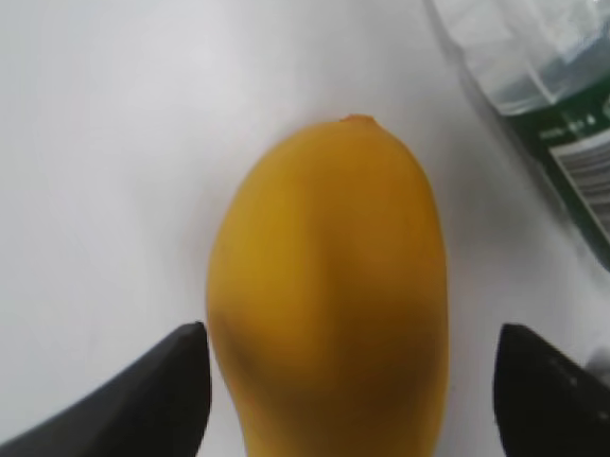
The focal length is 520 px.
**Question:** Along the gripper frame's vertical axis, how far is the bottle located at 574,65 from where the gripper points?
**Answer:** It's 2.6 inches up.

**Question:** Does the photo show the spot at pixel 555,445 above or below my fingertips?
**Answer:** The spot at pixel 555,445 appears below the fingertips in the photo.

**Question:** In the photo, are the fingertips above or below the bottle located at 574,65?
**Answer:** The fingertips appear below the bottle located at 574,65 in the photo.

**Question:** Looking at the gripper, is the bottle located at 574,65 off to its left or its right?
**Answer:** From what I can see, right.

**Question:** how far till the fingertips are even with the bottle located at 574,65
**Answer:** 0.7 inches in the pointing direction.

